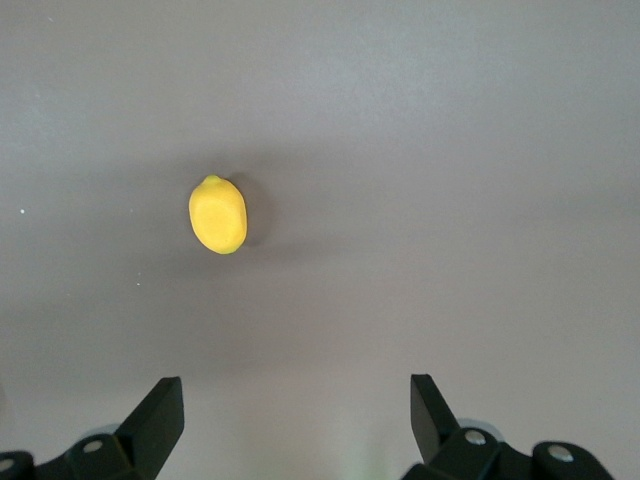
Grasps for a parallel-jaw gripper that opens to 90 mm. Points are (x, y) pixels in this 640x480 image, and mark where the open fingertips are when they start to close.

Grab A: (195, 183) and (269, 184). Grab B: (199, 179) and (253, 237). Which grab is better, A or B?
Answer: B

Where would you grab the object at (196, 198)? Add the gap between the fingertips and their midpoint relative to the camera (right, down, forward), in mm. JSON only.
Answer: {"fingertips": [[187, 214], [256, 212]], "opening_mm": 80, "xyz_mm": [-116, -32, 448]}

